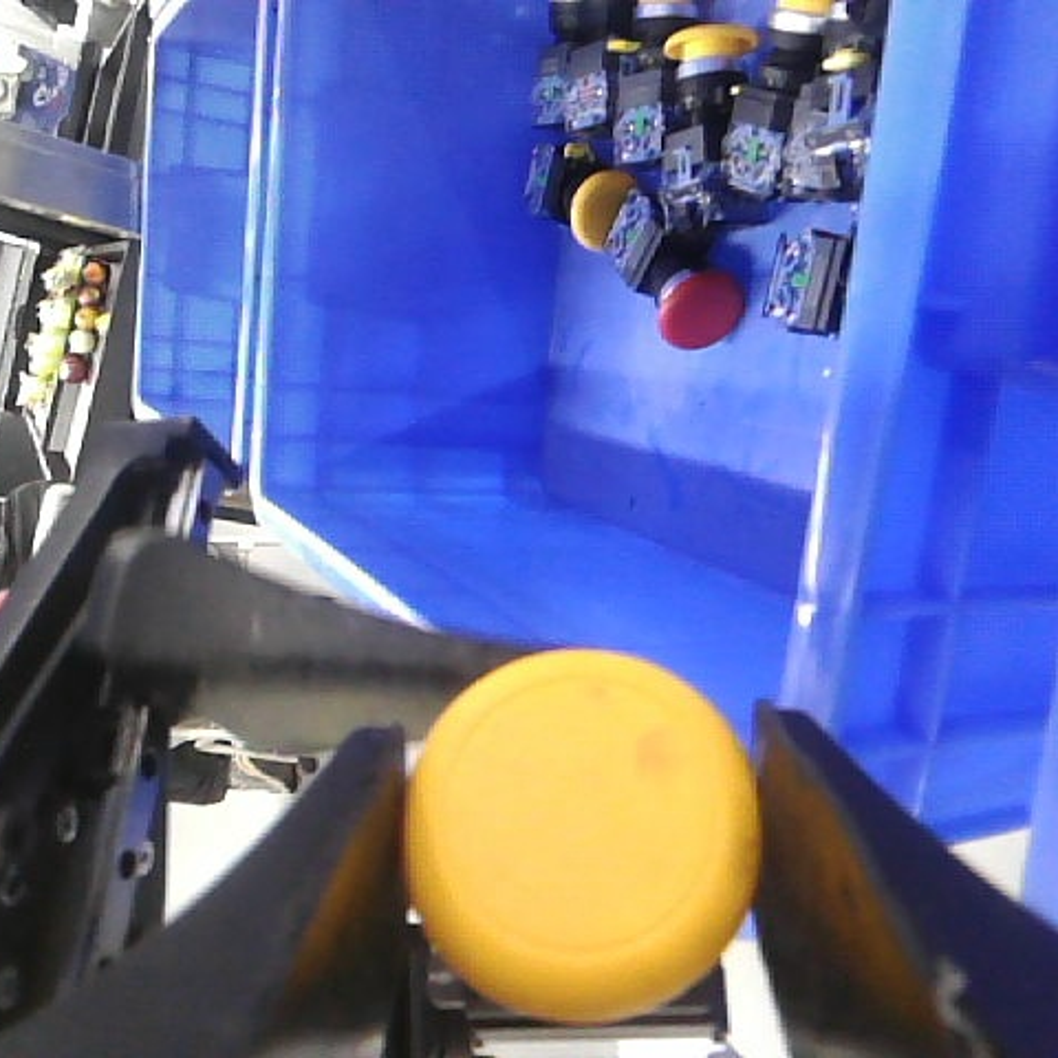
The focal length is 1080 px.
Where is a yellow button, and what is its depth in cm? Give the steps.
Position in the image: (585, 836)
Edge pixels: (406, 836), (759, 836)
Apparent size = 759 - 406 = 353 px
Actual size ≈ 3.3 cm
Distance = focal length * actual size / apparent size = 1080 * 3.3 / 353 = 10.1 cm
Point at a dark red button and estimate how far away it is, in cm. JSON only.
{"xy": [697, 311], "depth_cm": 42.9}
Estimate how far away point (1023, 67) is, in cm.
17.7
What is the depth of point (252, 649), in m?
0.16
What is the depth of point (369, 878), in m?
0.09
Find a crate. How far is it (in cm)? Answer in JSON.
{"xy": [411, 287], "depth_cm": 53.0}
